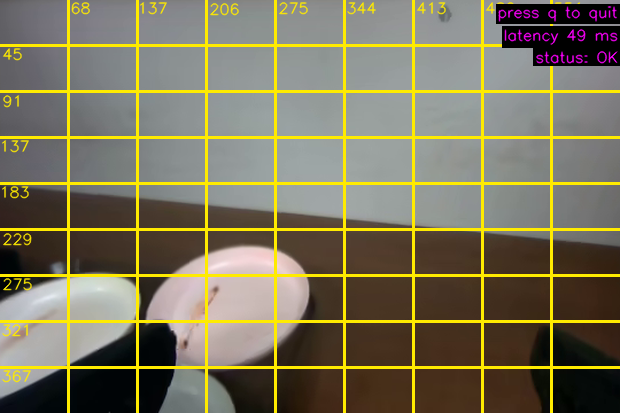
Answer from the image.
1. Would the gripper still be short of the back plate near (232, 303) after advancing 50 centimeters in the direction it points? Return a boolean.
false
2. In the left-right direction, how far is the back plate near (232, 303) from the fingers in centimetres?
14.9 centimeters left
